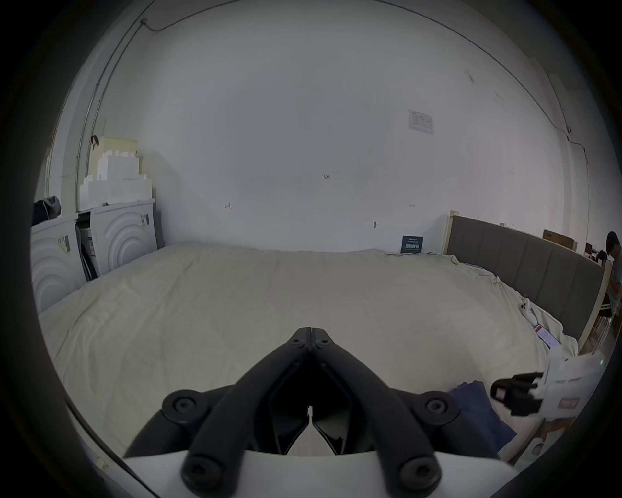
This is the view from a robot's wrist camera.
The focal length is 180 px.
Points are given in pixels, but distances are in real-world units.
- Euclidean the spot at pixel (219, 303)–the spot at pixel (214, 148): 105.1 centimeters
- the spot at pixel (214, 148) depth: 100.7 centimeters
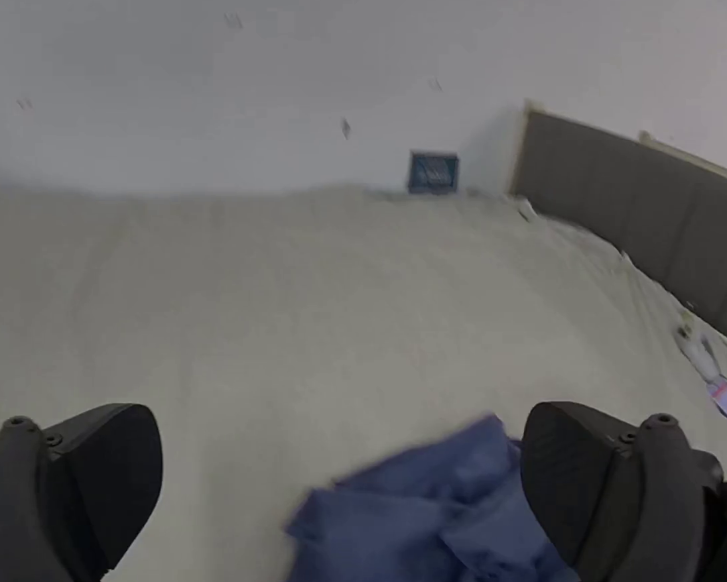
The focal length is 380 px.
- Euclidean the spot at pixel (238, 79)–the spot at pixel (309, 322): 73.6 centimeters
- the spot at pixel (309, 322) depth: 54.9 centimeters
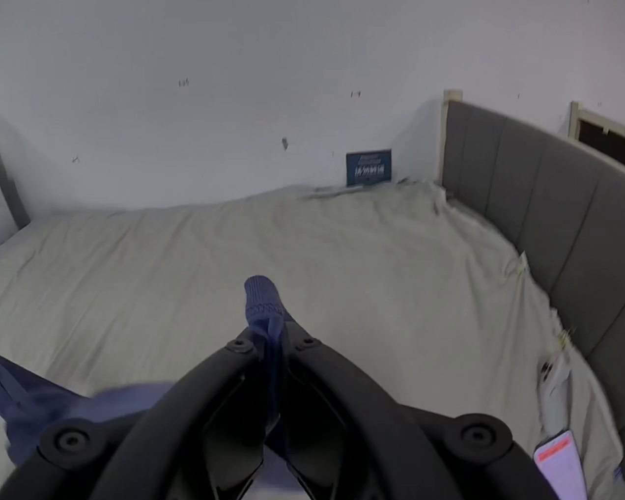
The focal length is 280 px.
- Euclidean the spot at pixel (234, 232)–the spot at pixel (401, 148): 68.6 centimeters
- the spot at pixel (234, 232) depth: 80.4 centimeters
